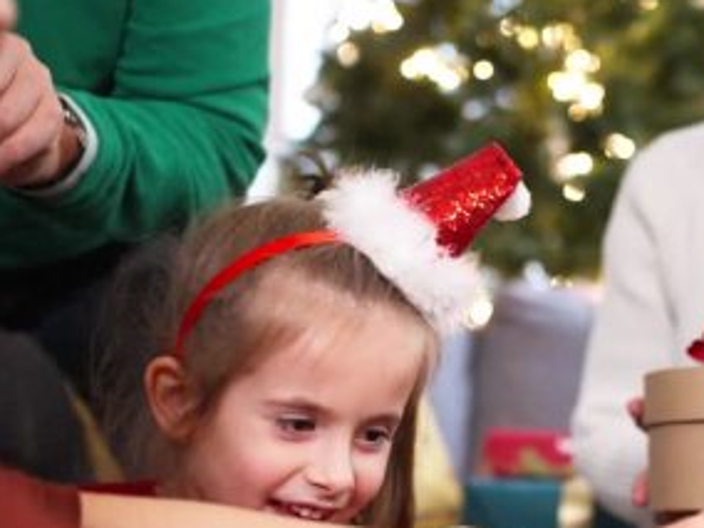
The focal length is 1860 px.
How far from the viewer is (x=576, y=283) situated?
16.9 ft

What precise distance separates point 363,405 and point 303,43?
6666 mm

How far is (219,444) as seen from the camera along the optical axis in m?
1.67

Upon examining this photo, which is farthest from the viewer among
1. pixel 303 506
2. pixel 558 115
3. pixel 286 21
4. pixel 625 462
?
pixel 286 21

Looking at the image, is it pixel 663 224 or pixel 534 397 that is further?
pixel 534 397

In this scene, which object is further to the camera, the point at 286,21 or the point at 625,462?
the point at 286,21

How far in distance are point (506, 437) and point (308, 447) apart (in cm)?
288

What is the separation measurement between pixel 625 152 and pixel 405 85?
0.63 metres

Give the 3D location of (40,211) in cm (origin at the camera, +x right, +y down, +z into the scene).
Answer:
(-27, -4, 167)

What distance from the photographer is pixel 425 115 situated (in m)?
4.97

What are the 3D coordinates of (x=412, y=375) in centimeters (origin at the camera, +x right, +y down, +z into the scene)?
(6, 10, 172)

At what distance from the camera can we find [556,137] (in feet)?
16.1

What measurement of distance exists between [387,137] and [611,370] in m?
2.53

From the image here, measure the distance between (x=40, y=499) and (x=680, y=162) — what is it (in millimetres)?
1629

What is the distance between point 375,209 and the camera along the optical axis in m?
1.70

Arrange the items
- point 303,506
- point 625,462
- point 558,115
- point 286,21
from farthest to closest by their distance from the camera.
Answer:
point 286,21, point 558,115, point 625,462, point 303,506

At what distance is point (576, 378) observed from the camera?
194 inches

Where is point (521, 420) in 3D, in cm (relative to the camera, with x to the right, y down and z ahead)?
(45, 42, 493)

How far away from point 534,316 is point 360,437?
10.8 ft

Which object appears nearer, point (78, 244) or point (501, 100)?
point (78, 244)

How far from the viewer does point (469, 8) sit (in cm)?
498

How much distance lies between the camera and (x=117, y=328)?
186cm

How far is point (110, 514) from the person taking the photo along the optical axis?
121 centimetres
